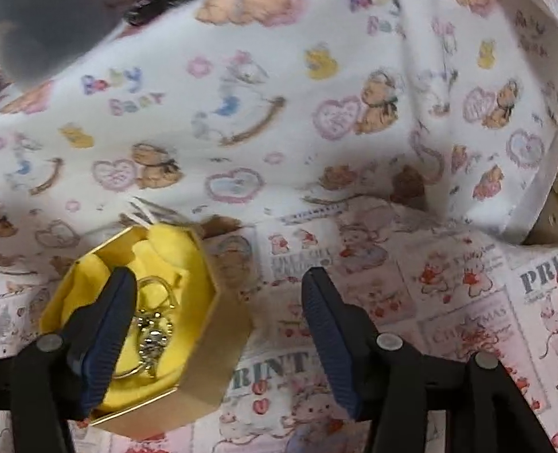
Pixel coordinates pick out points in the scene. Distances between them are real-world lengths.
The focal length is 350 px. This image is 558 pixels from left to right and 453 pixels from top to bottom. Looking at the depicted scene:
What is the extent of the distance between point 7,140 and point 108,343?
0.15m

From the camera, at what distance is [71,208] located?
7.79 inches

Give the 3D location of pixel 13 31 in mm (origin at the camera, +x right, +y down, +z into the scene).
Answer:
(-138, -102, 125)

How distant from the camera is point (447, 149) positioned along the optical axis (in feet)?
0.58

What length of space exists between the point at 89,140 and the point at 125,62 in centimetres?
5.1

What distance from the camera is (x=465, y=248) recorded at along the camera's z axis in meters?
0.18

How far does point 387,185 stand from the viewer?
0.22 metres

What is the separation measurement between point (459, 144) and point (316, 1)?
13.5cm

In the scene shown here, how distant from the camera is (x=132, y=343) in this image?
176mm

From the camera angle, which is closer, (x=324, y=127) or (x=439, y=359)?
(x=439, y=359)

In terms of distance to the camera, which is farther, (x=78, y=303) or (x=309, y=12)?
(x=78, y=303)

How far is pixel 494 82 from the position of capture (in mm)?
175

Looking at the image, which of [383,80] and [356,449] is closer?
[356,449]

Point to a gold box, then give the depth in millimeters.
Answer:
[217,393], 157 millimeters

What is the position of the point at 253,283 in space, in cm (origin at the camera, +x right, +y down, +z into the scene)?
(-1.4, 3.3, 20.2)

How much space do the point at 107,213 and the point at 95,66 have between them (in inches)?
3.97

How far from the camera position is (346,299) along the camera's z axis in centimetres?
18.4

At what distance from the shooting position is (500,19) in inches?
5.64
